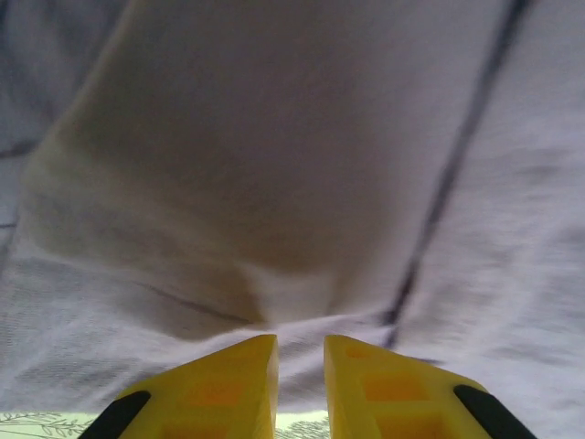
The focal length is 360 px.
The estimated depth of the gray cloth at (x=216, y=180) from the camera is 7.2 centimeters.
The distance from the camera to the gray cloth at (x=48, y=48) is 5.8 centimeters.
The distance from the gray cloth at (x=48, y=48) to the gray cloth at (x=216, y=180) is 3.5 centimeters.
